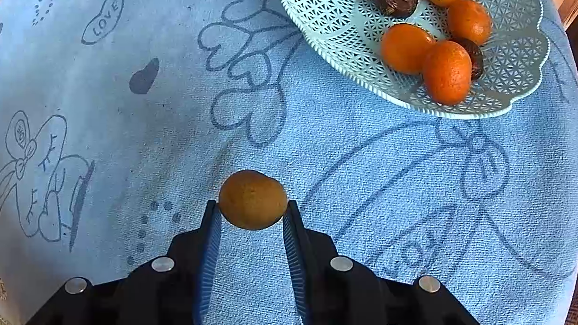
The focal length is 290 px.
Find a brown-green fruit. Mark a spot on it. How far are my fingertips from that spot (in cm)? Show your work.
Where the fingertips would meet: pixel (251, 217), depth ≈ 12.9 cm
Brown-green fruit: pixel (252, 199), depth ≈ 10.5 cm
Forward = object depth - fingertip depth = 10.5 - 12.9 = -2.4 cm
Right of the fingertips ≈ 0.0 cm
Down from the fingertips ≈ -1.4 cm
Straight-line distance = sqrt(forward^2 + right^2 + down^2) = sqrt((-2.4)^2 + 0.0^2 + (-1.4)^2) = 2.8 cm
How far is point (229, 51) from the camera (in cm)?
23.6
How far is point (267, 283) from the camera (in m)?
0.18
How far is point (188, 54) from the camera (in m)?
0.25
